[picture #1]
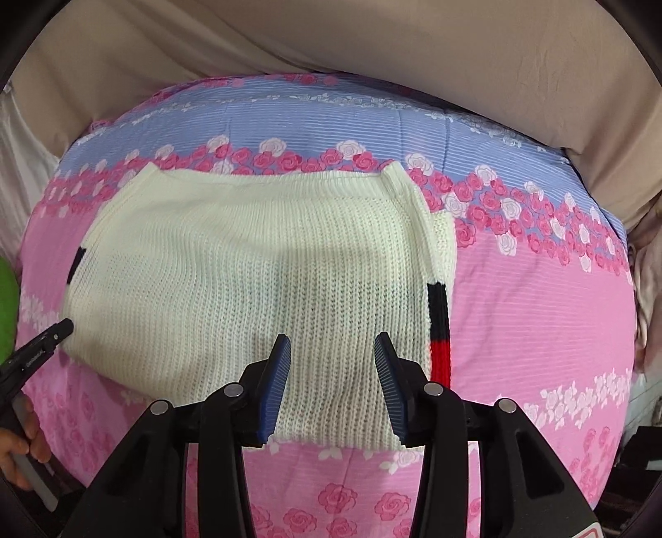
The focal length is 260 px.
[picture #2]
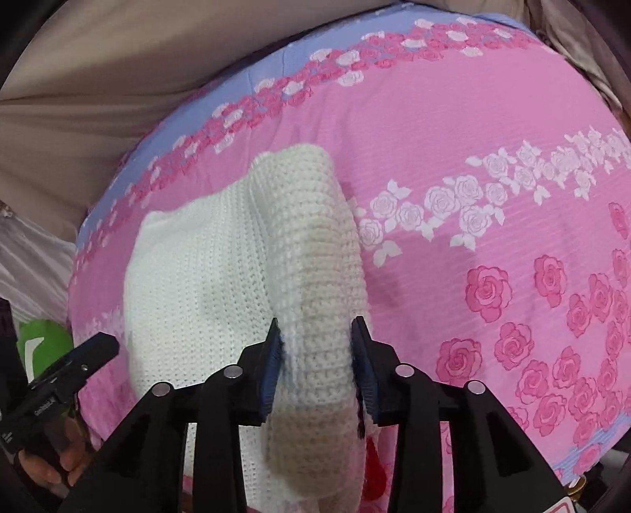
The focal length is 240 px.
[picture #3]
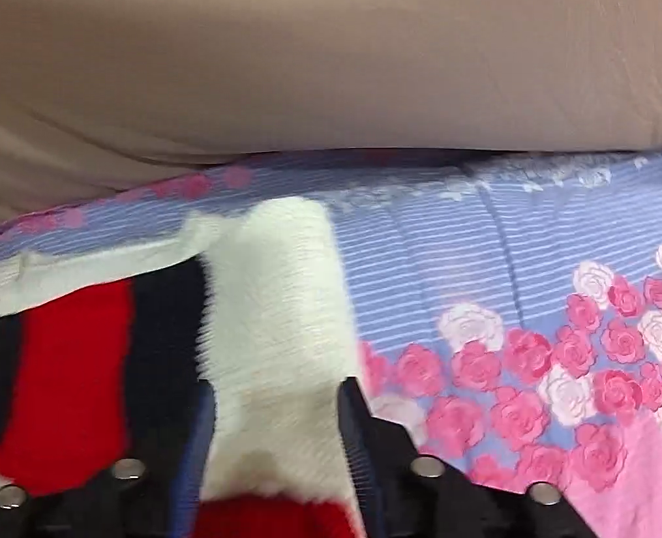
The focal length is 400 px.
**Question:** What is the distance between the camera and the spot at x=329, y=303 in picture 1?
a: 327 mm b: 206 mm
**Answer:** b: 206 mm

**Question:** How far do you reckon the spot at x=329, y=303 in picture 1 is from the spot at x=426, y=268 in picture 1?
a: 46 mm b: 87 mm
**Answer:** b: 87 mm

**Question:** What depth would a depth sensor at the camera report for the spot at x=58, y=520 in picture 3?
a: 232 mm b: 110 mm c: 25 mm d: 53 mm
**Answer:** d: 53 mm

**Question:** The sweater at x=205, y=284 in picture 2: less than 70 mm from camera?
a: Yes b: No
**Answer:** b: No

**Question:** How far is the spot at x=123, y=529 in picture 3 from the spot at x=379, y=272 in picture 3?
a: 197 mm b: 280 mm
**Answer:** a: 197 mm

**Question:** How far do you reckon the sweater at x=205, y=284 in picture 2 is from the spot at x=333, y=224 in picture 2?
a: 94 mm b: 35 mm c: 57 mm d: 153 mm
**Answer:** a: 94 mm

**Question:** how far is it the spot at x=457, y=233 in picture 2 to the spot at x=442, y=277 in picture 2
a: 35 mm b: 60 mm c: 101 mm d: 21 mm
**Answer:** a: 35 mm

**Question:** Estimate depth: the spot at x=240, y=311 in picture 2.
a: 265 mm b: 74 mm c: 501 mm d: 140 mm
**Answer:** d: 140 mm

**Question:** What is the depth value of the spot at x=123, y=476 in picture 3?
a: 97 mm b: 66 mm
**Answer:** b: 66 mm

